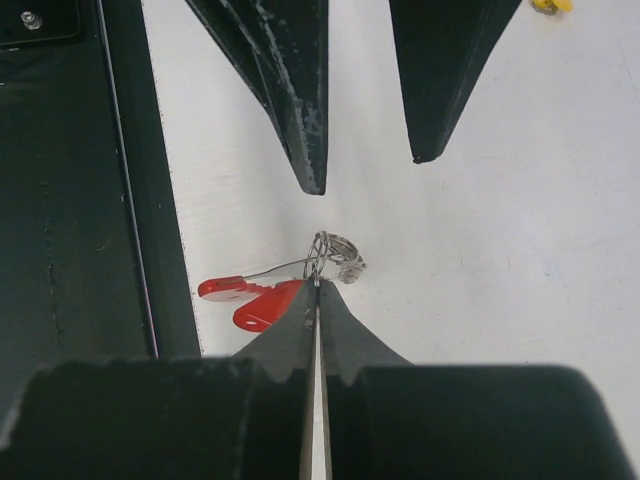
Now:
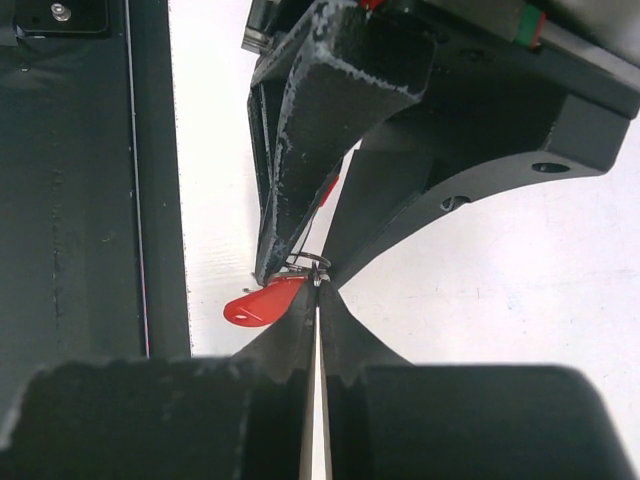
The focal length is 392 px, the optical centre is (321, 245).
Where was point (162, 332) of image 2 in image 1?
[170, 340]
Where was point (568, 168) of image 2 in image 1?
moved
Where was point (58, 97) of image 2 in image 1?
[39, 108]
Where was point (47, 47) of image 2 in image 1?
[22, 58]
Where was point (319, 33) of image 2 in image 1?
moved
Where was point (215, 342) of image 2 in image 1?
[226, 346]
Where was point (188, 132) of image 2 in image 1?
[175, 127]
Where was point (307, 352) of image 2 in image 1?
on the gripper
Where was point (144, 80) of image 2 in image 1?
[125, 80]
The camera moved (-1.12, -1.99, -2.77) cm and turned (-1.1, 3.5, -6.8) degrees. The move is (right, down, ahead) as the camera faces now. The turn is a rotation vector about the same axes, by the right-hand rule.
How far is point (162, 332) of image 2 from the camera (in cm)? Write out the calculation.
Match in image 1: (170, 340)
Lens distortion: small
With the camera's turn undone = (170, 340) rotated by (1.1, -3.5, 6.8) degrees = (132, 314)
Shift in x = 132 − 162 = -30 px
Pixels from centre = 132 − 321 = -189 px
Depth = (focal length × move right − pixels from centre × move ahead) / shift = (392 × (-1.12) − (-189) × (-2.77)) / (-30) = (-439.04 − 523.53) / (-30) = -962.57 / (-30) = 32.1 cm
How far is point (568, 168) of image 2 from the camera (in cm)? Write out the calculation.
Match in image 1: it moved, so can't triangulate
Estimated depth ≈ 9.1 cm
